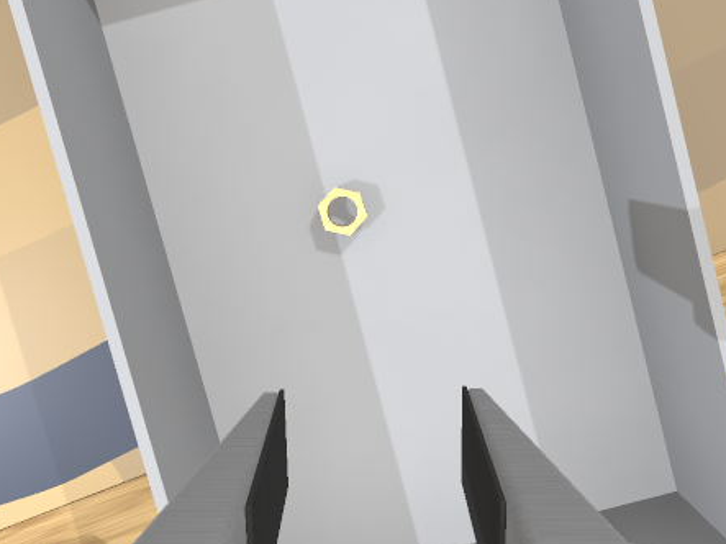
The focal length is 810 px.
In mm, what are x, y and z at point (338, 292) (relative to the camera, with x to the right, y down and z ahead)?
(-7, 6, 247)

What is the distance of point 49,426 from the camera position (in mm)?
256

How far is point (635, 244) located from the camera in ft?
0.750

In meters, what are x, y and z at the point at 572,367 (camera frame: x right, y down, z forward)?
(0.064, 0.029, 0.249)

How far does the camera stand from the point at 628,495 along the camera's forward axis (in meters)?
0.253

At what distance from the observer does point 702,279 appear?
186 mm

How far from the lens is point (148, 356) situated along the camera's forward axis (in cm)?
20.4

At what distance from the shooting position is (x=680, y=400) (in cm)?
22.6

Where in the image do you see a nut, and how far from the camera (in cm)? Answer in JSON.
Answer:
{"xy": [335, 226], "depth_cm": 23.8}

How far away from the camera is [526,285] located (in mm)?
247

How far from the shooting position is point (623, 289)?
24.7cm

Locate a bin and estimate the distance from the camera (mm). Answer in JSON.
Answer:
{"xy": [472, 159], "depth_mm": 243}
